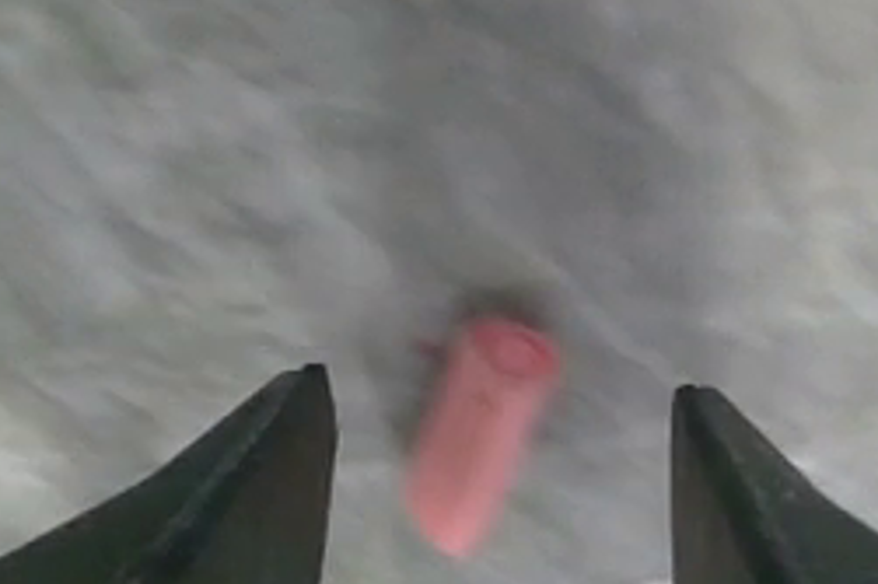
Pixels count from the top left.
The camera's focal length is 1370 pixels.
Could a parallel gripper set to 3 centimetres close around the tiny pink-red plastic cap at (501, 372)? Yes.
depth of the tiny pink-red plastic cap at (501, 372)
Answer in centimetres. 17.1 centimetres.
